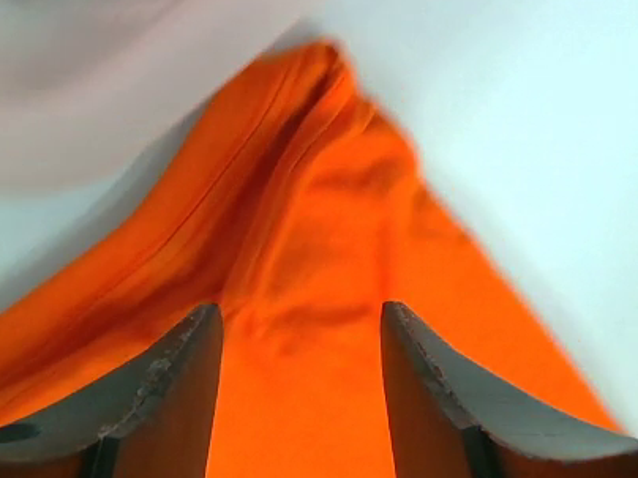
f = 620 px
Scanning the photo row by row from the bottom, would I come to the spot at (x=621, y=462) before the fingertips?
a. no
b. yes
b

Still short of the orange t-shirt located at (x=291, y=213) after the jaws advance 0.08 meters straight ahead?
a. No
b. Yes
a

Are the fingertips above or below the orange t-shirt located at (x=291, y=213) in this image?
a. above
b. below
b

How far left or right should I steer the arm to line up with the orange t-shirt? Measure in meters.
Left: 0.002 meters

